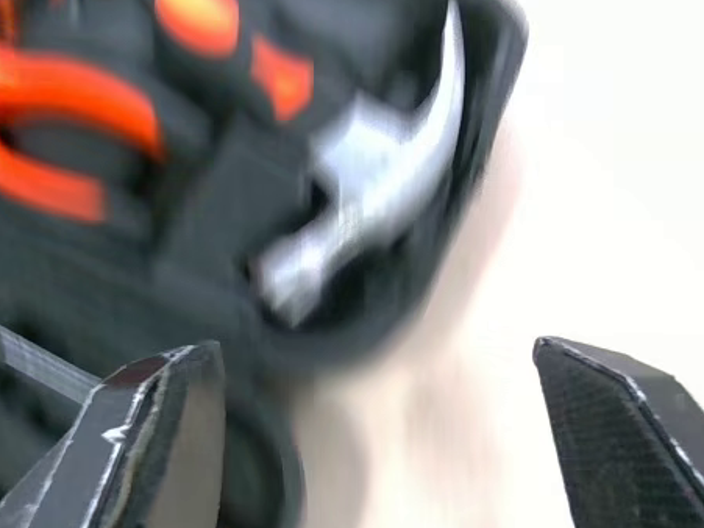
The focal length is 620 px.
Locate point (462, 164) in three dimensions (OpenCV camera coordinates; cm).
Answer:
(2.9, -2.6, 16.6)

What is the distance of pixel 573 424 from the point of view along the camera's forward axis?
87 millimetres

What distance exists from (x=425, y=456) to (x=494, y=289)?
1.85 inches

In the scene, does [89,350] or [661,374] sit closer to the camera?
[661,374]

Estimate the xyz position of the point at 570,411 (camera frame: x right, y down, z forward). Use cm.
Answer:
(3.1, 2.1, 8.9)

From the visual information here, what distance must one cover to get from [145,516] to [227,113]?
0.131 m

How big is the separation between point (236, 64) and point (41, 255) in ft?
0.243

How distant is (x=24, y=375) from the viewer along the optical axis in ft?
0.515

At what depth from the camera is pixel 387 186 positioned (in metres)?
0.161

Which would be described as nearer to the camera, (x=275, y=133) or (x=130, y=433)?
(x=130, y=433)

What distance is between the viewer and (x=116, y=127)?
0.170m

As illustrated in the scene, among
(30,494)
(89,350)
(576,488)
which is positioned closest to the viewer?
(30,494)

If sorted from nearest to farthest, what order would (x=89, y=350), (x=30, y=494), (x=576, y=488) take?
(x=30, y=494) < (x=576, y=488) < (x=89, y=350)

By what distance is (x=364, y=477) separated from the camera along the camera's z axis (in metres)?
0.156

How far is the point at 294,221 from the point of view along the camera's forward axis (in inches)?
6.31

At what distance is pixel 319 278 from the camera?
0.518 feet

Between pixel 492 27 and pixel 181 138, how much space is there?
89mm

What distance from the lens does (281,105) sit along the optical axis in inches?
6.64

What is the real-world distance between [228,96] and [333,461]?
102 millimetres

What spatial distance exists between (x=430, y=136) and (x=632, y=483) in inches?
4.31

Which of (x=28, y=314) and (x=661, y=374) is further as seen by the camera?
(x=28, y=314)

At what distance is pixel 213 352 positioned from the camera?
3.56 inches

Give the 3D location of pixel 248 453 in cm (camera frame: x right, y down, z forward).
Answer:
(-2.5, 4.7, 14.8)
